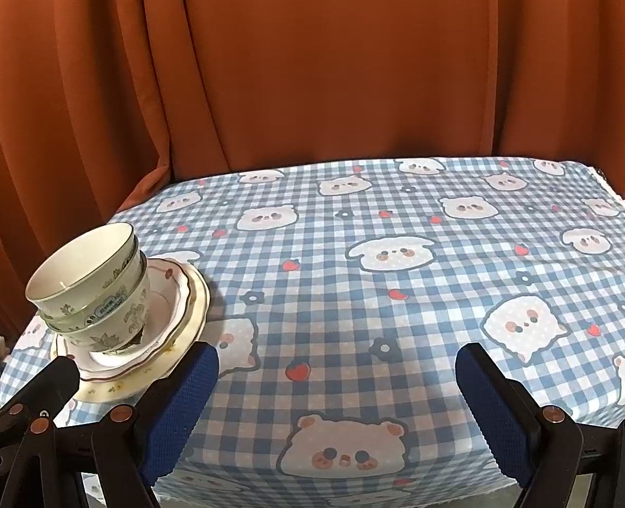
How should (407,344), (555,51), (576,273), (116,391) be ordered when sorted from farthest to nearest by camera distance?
1. (555,51)
2. (576,273)
3. (407,344)
4. (116,391)

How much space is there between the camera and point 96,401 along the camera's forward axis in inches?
8.64

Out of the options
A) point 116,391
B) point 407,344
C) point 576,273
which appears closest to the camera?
point 116,391

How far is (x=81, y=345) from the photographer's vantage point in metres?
0.227

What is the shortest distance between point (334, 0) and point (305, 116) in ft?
0.827

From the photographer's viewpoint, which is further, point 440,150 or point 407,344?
point 440,150

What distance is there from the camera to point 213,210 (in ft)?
1.860

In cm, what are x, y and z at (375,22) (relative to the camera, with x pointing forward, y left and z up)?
(49.3, -11.1, 44.3)

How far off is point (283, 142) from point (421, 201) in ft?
1.050

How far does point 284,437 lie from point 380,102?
24.08 inches

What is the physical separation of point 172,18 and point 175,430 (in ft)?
2.177

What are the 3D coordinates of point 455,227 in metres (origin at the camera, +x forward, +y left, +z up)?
(0.450, -0.213, 0.040)

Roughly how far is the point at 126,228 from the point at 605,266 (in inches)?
24.19

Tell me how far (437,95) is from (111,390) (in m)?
0.716

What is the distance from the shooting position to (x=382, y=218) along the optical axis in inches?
19.24

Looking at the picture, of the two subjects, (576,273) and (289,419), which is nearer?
(289,419)

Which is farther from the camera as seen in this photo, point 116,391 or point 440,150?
point 440,150

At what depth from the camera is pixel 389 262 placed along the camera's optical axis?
400 mm

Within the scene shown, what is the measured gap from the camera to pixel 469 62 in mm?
514

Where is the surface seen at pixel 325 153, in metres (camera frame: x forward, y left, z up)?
(0.678, -0.027, 0.218)

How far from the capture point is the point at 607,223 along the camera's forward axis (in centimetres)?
41.9

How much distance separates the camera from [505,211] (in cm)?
47.8

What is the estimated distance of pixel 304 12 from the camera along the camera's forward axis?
1.583ft
